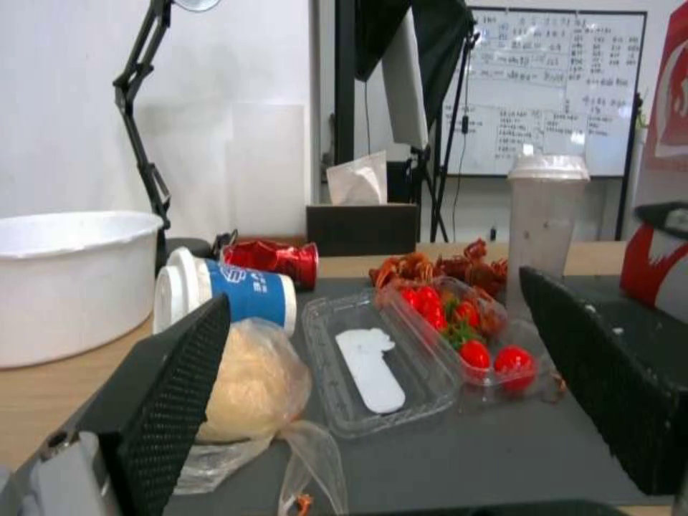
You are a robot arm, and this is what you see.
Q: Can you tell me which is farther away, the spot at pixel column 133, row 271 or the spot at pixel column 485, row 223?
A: The spot at pixel column 485, row 223.
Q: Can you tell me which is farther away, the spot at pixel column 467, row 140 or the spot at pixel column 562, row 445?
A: The spot at pixel column 467, row 140.
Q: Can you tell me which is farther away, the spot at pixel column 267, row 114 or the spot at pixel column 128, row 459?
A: The spot at pixel column 267, row 114.
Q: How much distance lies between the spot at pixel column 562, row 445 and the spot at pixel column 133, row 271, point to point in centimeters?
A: About 43.2 centimetres.
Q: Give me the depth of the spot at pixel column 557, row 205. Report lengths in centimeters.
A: About 39.6 centimetres.
